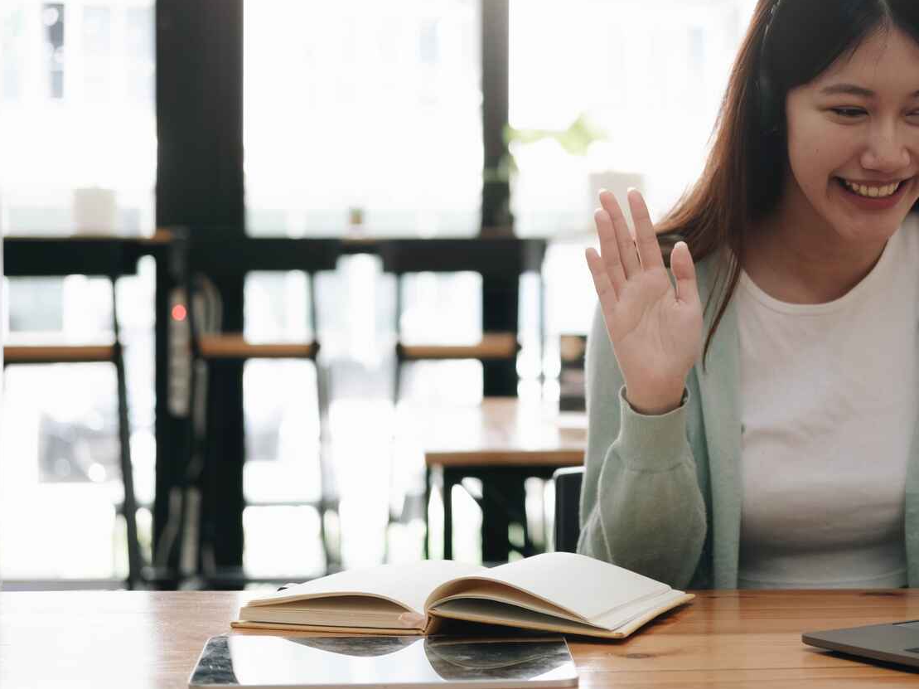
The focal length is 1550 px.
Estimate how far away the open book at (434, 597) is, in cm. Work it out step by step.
Opposite edges: (254, 597), (674, 608)
True span ≈ 31.7 cm
Apparent span = √((674 − 254)² + (608 − 597)²) = 420 px
Depth = focal length × true span ÷ apparent span = 1550 × 31.7 ÷ 420 = 117.0 cm
